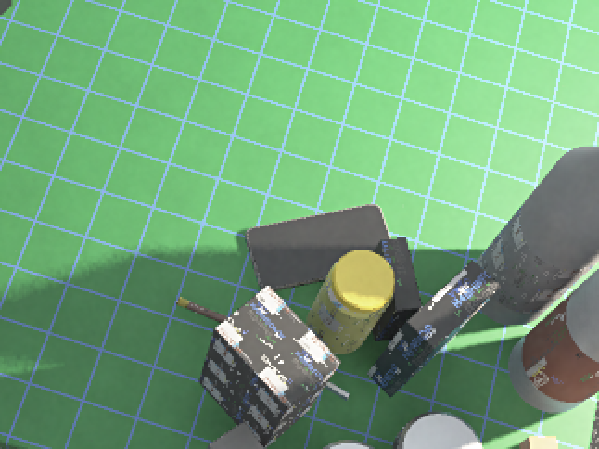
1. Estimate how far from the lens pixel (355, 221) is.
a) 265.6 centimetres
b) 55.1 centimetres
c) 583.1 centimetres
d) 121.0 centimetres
d
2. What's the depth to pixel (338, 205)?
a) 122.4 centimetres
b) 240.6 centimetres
a
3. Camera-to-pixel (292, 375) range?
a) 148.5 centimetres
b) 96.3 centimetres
b
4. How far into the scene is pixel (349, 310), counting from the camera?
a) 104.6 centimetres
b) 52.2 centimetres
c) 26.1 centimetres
a
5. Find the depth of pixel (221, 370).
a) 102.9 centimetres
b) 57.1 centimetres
a
